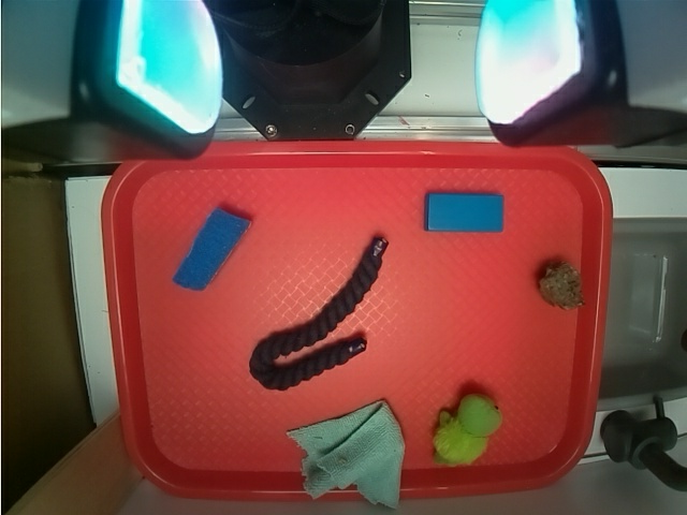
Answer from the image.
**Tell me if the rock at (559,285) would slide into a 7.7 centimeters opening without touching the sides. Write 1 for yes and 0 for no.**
1

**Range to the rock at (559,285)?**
Around 28.8 centimeters

